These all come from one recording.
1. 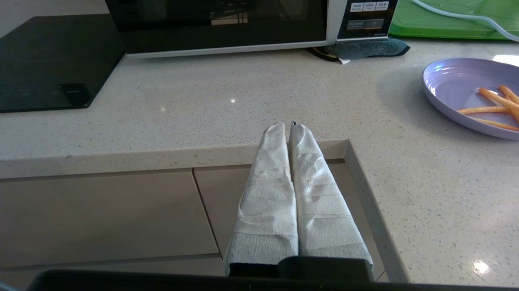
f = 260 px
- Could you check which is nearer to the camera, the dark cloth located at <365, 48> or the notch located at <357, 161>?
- The notch
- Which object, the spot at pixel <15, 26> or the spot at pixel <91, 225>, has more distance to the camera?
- The spot at pixel <15, 26>
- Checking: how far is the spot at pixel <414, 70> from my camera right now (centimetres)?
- Approx. 45.3 cm
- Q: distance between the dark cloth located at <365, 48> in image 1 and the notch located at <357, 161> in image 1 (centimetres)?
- Approx. 27.3 cm
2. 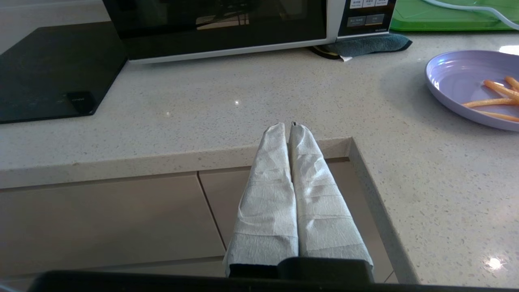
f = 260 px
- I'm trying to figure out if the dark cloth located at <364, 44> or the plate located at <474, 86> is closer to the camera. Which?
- The plate
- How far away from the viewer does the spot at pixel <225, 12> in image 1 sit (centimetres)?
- Approx. 43.0 cm
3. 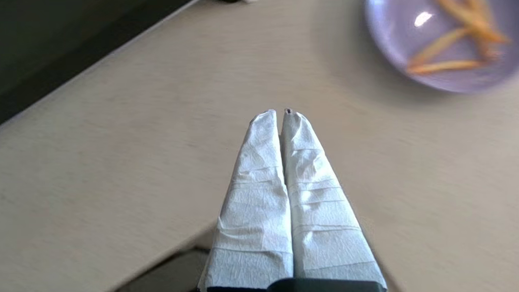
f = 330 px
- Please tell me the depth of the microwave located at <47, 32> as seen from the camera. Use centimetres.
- Approx. 26.9 cm
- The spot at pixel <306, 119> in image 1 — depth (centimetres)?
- Approx. 37.1 cm
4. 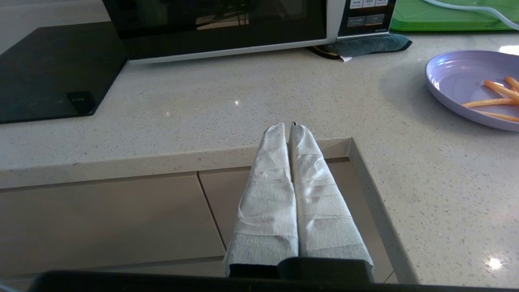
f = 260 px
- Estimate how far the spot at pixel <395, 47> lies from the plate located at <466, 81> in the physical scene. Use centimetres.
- Approx. 13.3 cm
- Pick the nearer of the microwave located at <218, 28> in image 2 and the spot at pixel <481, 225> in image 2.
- The spot at pixel <481, 225> in image 2
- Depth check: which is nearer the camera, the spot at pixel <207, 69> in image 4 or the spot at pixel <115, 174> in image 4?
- The spot at pixel <115, 174> in image 4
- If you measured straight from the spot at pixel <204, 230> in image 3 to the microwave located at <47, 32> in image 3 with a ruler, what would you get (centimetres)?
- Approx. 24.0 cm
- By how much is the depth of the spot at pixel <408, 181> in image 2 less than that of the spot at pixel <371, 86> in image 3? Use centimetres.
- 9.6 cm
